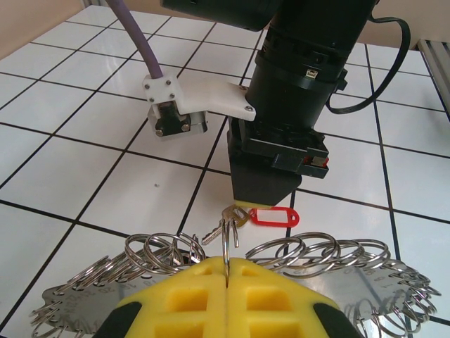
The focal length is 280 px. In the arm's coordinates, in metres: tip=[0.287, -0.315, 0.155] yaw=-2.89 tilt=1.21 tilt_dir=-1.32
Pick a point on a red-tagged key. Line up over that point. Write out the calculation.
Red-tagged key: pixel (269, 217)
Going straight down, the gripper lands: below the picture
Gap right in the picture ~ 0.045 m
Gap up in the picture ~ 0.114 m
Picture right, in the arm's axes = (cos(yaw), sin(yaw)) = (cos(-2.89), sin(-2.89)) = (-0.969, -0.249)
Picture up, in the arm's axes = (-sin(yaw), cos(yaw)) = (0.249, -0.969)
Move = gap right * picture right + gap up * picture up = 0.045 * (-0.969, -0.249) + 0.114 * (0.249, -0.969) = (-0.015, -0.122) m
Target = tip + move = (0.287, -0.315) + (-0.015, -0.122) = (0.272, -0.437) m
Distance to move = sqrt((-0.015)**2 + (-0.122)**2) = 0.123 m
Lined up already (within 0.02 m)? 0.123 >= 0.02, so no
